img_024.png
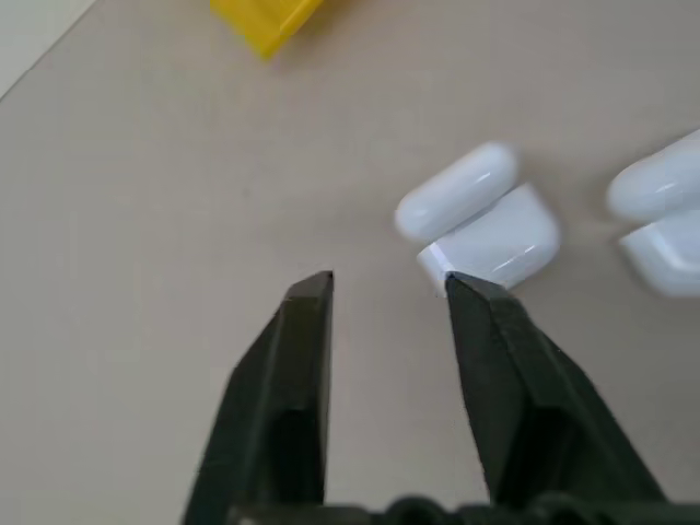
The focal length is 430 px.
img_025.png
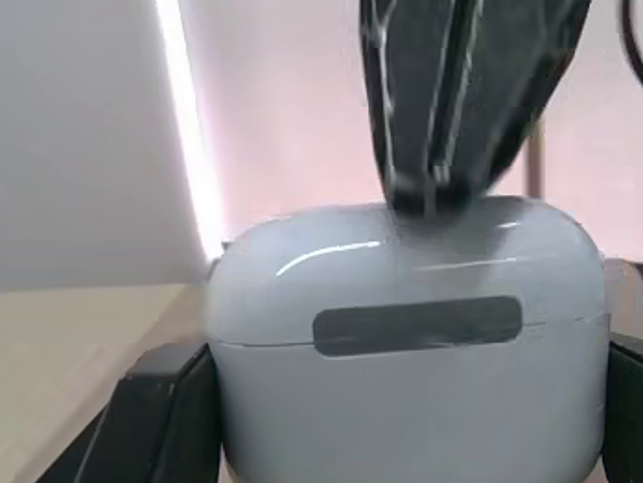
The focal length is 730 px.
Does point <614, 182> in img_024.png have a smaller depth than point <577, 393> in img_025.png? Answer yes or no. no
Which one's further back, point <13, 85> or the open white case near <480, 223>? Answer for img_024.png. point <13, 85>
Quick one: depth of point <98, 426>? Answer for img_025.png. 75 millimeters
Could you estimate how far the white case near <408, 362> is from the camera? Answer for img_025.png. 87 millimeters
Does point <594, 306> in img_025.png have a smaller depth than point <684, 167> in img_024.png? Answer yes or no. yes
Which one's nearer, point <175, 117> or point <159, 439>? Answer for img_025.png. point <159, 439>
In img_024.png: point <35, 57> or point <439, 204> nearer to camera point <439, 204>
